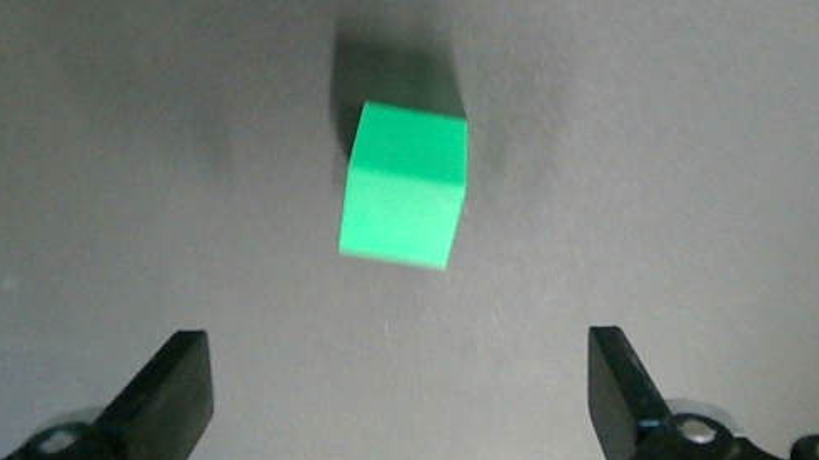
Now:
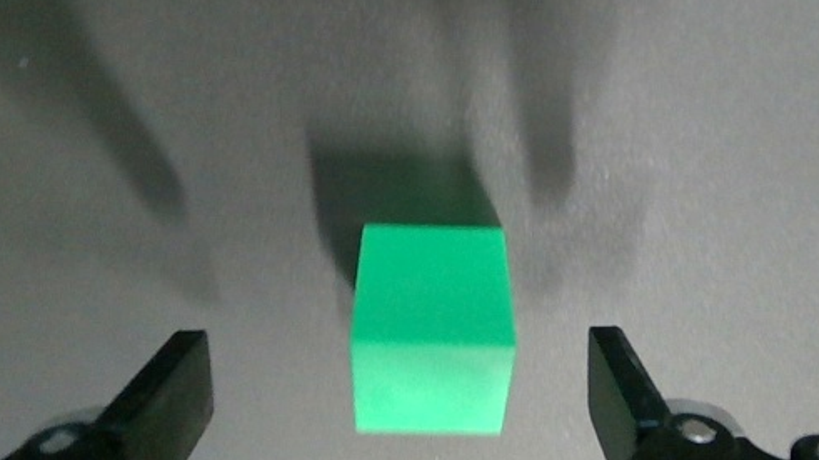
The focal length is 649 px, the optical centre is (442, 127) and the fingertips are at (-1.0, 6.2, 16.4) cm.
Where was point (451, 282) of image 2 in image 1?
[424, 145]
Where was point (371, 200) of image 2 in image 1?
[372, 84]
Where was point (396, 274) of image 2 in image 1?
[384, 137]
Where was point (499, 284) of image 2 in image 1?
[459, 151]
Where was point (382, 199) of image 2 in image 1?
[381, 84]
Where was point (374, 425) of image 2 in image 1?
[353, 246]
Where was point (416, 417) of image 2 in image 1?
[387, 241]
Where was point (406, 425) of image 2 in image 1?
[376, 249]
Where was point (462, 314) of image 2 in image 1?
[428, 162]
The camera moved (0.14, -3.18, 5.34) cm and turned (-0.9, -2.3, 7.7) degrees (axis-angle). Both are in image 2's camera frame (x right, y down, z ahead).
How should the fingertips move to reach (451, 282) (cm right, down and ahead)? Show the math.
Match in image 1: (424, 145)
Lens distortion: small
Without the rotation = (424, 145) rotated by (0.9, 2.3, -7.7) degrees = (452, 135)
Shift in y = 135 - 282 = -147 px
Pixels from centre = 135 - 127 = 8 px
Depth = (focal length * move down - pixels from centre * move ahead) / shift = (649 * (-3.18) - 8 * 5.34) / (-147) = (-2063.82 - 42.72) / (-147) = -2106.54 / (-147) = 14.3 cm
Right of the camera = (x - centre x) * depth / focal length = (451 - 442) * 14.3 / 649 = 0.2 cm
Down from the camera = (y - centre y) * depth / focal length = (282 - 127) * 14.3 / 649 = 3.4 cm
From the fingertips = (right, down, depth) - fingertips = (0.2, 3.4, 14.3) - (-1.0, 6.2, 16.4) = (1.2, -2.8, -2.1) cm
Would the fingertips close on that exact spot? no
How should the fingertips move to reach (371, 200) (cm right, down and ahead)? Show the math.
Match in image 1: (372, 84)
Lens distortion: small
Without the rotation = (372, 84) rotated by (0.9, 2.3, -7.7) degrees = (392, 82)
Shift in y = 82 - 200 = -118 px
Pixels from centre = 82 - 127 = -45 px
Depth = (focal length * move down - pixels from centre * move ahead) / shift = (649 * (-3.18) - (-45) * 5.34) / (-118) = (-2063.82 - (-240.3)) / (-118) = -1823.52 / (-118) = 15.5 cm
Right of the camera = (x - centre x) * depth / focal length = (371 - 442) * 15.5 / 649 = -1.7 cm
Down from the camera = (y - centre y) * depth / focal length = (200 - 127) * 15.5 / 649 = 1.7 cm
From the fingertips = (right, down, depth) - fingertips = (-1.7, 1.7, 15.5) - (-1.0, 6.2, 16.4) = (-0.7, -4.5, -0.9) cm
Would the fingertips close on that exact spot? no
